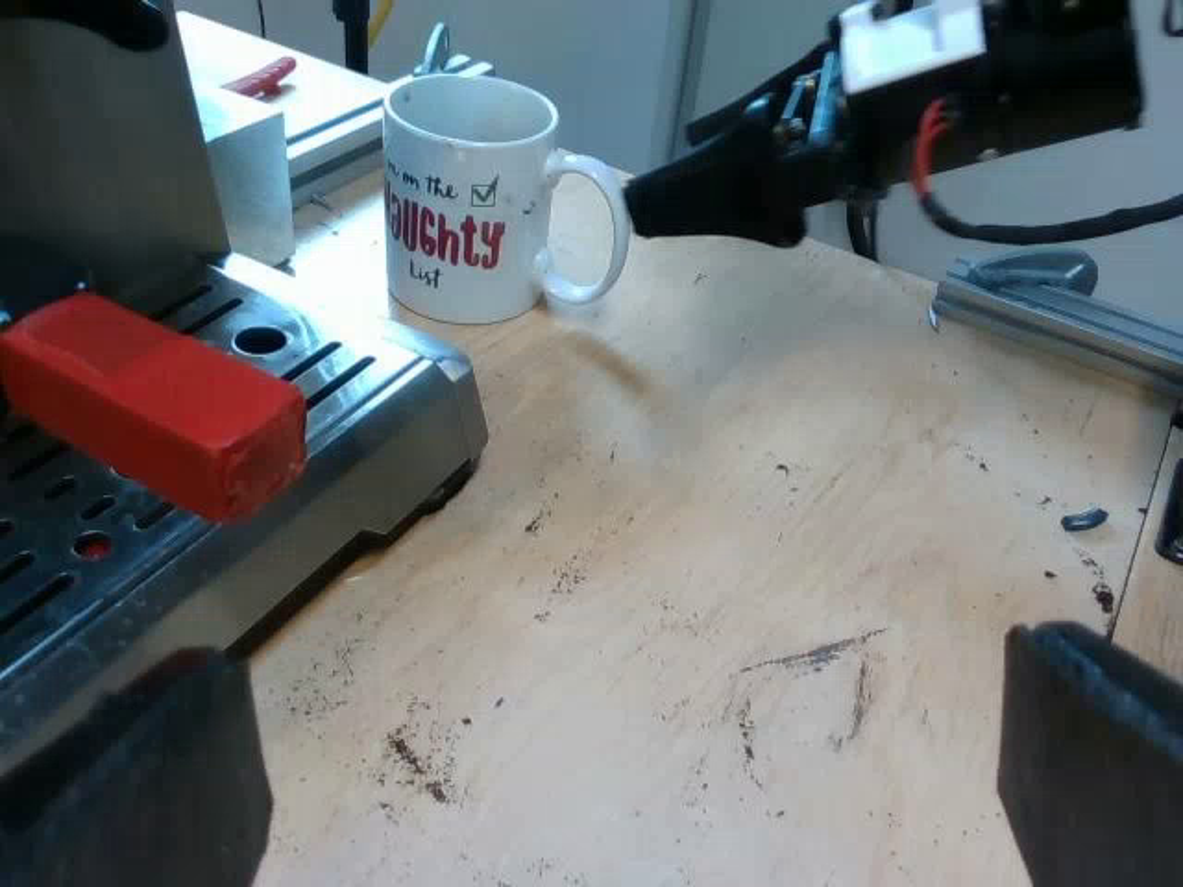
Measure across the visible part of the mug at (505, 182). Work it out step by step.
Physical span ≈ 11.8 cm
Endpoints: (504, 81), (507, 319)
Span in the image = √((507 − 504)² + (319 − 81)²) = 238 px
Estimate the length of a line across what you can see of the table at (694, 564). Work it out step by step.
Physical span ≈ 31.9 cm
Endpoints: (352, 564), (1128, 564)
Span in the image = 1128 − 352 = 776 px
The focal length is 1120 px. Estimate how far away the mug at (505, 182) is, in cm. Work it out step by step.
Depth = focal length × physical span / span in the image = 1120 × 11.8 / 238 = 55.5 cm
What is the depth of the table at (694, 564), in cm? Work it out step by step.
Depth = focal length × physical span / span in the image = 1120 × 31.9 / 776 = 46.0 cm
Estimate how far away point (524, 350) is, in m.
0.543
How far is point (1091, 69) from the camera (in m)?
0.368
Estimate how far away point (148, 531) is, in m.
0.339
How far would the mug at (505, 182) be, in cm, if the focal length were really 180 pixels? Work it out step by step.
Depth = focal length × physical span / span in the image = 180 × 11.8 / 238 = 8.9 cm
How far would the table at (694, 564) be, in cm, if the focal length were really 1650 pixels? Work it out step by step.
Depth = focal length × physical span / span in the image = 1650 × 31.9 / 776 = 67.8 cm
